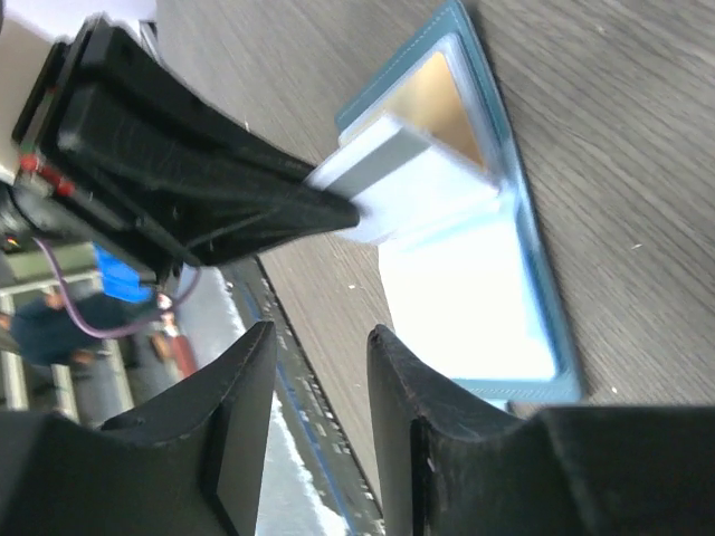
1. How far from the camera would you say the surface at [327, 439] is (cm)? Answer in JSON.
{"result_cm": 40.3}
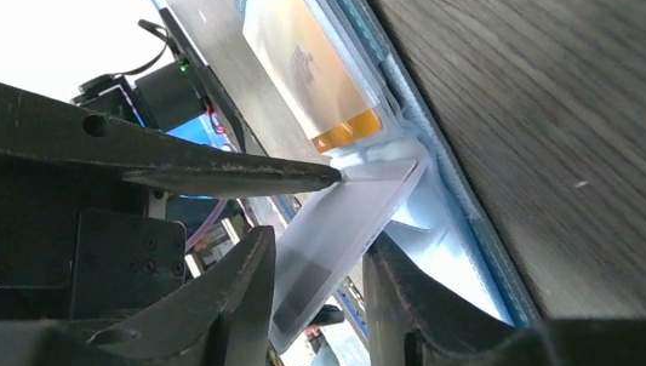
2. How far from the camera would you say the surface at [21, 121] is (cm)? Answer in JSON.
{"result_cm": 15.6}
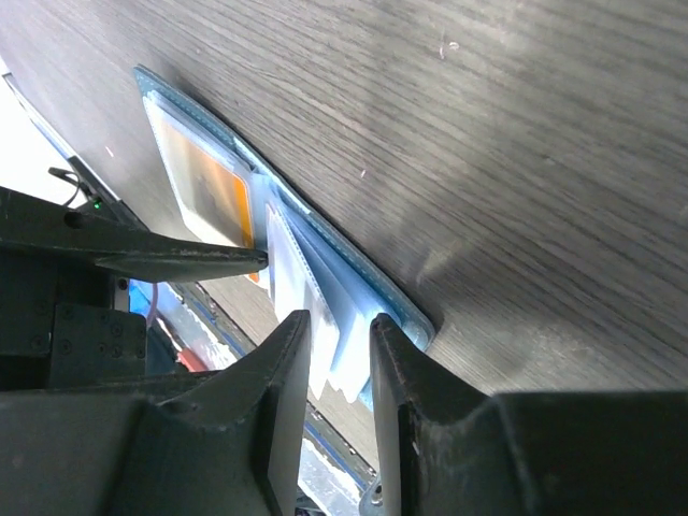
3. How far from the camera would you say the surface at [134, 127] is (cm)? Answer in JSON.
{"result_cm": 28.3}
